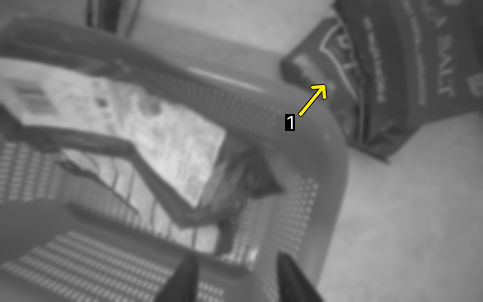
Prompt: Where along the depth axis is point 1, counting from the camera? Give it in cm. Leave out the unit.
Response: 21.0

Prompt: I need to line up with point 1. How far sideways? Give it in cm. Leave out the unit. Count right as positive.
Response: 10.4

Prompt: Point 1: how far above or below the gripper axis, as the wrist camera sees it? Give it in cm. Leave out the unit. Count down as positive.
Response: -7.1

